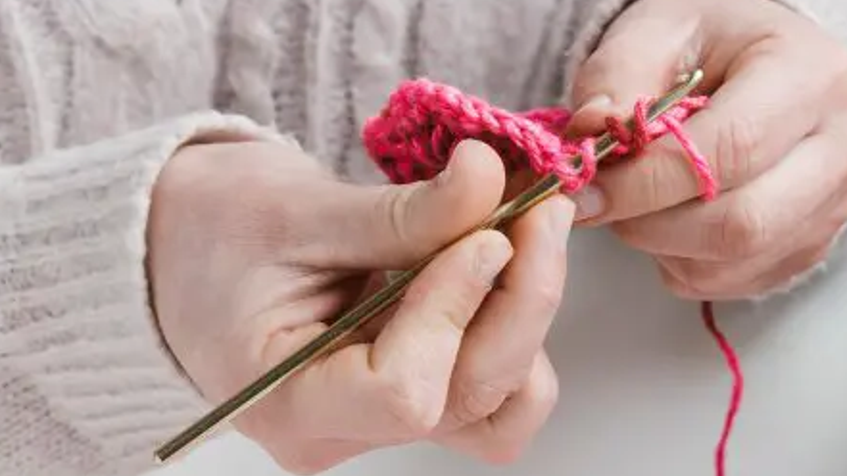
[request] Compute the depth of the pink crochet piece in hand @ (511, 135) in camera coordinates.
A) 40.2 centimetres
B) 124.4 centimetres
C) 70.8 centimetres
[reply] C
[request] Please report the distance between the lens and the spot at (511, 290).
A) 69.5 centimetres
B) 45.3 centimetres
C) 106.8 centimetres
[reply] A
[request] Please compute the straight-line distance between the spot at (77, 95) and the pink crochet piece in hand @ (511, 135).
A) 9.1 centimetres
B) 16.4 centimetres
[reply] B
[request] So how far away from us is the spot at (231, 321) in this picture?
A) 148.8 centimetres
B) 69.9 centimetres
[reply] B
